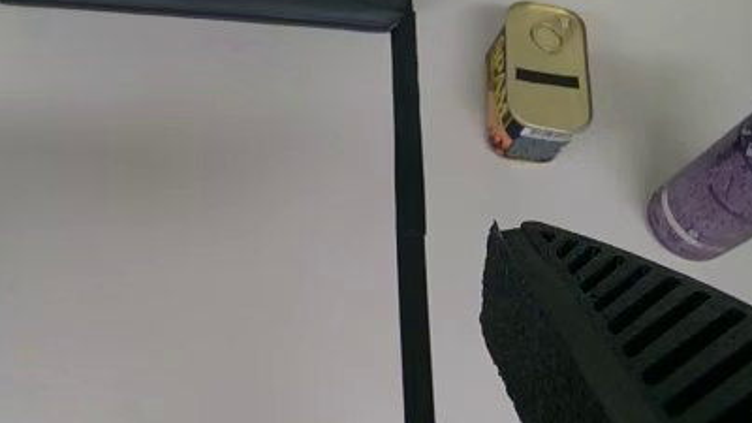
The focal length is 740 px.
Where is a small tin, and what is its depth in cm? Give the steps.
Position in the image: (536, 96)
Edges: (539, 4), (539, 160)
Size in the image = 160 - 4 = 156 px
Actual size ≈ 10.8 cm
Distance from the camera = focal length * actual size / size in the image = 740 * 10.8 / 156 = 51.2 cm
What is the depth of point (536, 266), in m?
0.100
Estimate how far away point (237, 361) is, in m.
0.433
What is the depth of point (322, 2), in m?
0.528
